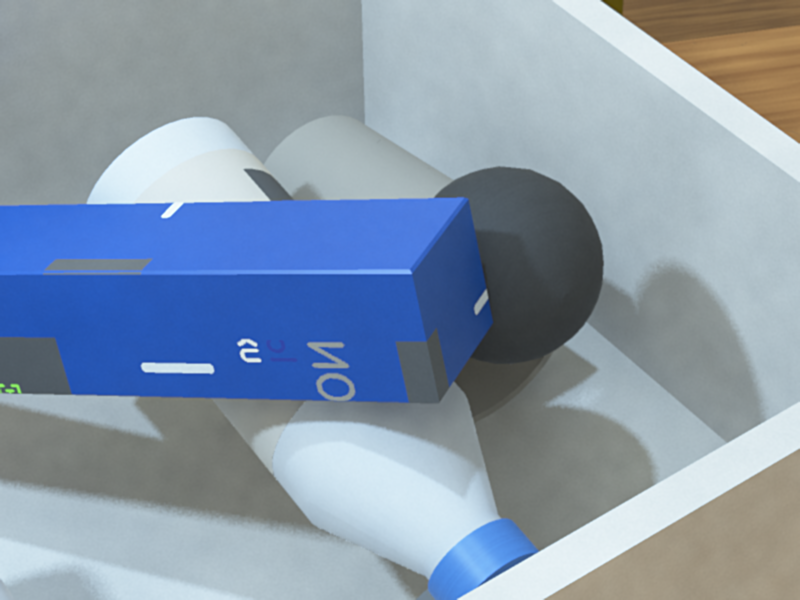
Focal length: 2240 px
Depth of pixel (x=329, y=121) from the viewer? Report lengths in m. Number only. Answer: 0.738
Depth of the ball seen at (x=531, y=260) from the viewer? Report lengths in m. Number only. Answer: 0.617
Depth of pixel (x=534, y=43) from the viewer? Report lengths in m. Number only. Answer: 0.710
Depth of pixel (x=472, y=363) from the viewer? Report lengths in m. Number only. Answer: 0.732
Depth of pixel (x=612, y=0) from the viewer? Report lengths in m. Number only. Answer: 1.983
